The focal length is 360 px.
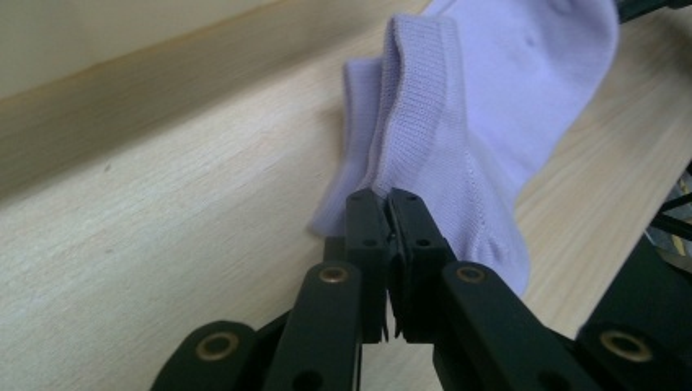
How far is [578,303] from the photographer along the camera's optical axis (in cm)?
16.8

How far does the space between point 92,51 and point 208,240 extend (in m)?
0.064

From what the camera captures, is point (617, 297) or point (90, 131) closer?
point (90, 131)

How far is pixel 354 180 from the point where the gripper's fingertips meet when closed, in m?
0.016

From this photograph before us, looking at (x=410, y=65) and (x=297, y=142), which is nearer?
(x=410, y=65)

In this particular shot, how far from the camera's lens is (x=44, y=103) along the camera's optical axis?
10.3cm

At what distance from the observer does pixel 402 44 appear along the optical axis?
10.6 centimetres

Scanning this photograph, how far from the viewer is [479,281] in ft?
0.224

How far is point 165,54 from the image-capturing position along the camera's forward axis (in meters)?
0.119

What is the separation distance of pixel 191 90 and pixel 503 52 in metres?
0.149

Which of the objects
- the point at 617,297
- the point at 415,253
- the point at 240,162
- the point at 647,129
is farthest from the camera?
the point at 617,297

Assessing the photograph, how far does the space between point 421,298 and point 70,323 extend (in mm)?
93

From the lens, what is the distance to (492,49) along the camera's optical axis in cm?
17.6

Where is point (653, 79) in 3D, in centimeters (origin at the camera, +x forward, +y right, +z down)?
(23.5, 20.6, -7.8)

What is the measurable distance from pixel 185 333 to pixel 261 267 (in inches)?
1.14

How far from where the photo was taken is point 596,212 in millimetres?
186

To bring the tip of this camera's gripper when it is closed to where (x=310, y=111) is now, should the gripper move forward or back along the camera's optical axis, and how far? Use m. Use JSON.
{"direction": "forward", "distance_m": 0.022}

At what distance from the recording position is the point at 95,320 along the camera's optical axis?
0.097 metres

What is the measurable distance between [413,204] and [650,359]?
0.053m

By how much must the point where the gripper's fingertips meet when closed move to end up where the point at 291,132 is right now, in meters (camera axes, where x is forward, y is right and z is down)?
(0.017, -0.030, -0.031)

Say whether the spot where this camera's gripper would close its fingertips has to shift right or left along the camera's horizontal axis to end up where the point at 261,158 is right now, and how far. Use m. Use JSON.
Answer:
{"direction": "left", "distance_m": 0.039}

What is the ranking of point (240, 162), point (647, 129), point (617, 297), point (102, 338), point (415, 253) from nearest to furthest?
point (415, 253) < point (102, 338) < point (240, 162) < point (647, 129) < point (617, 297)

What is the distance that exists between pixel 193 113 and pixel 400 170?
72 mm

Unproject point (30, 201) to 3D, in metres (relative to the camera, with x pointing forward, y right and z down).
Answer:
(0.097, -0.087, 0.001)

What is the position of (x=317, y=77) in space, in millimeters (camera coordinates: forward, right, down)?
(139, -11, -47)

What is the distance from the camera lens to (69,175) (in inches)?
4.00
